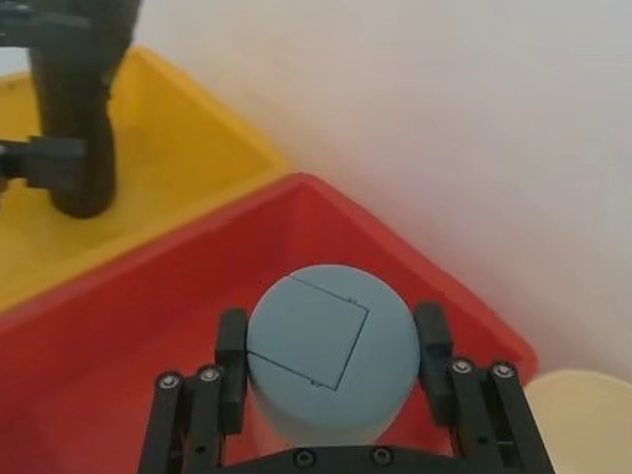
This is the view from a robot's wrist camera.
### Where along the depth axis is point (149, 60), counting from the camera? In m, please. Use a full sentence.
From the viewpoint of this photo, point (149, 60) is 0.428 m away.

### What is the distance between the camera and point (512, 353)? In m, please. Use a full sentence.
Seen from the camera, point (512, 353) lies at a depth of 0.303 m.

### Please tell me the depth of point (87, 297) as seen from the camera. In m, please. Use a full sentence.
As far as I can tell, point (87, 297) is 0.277 m from the camera.

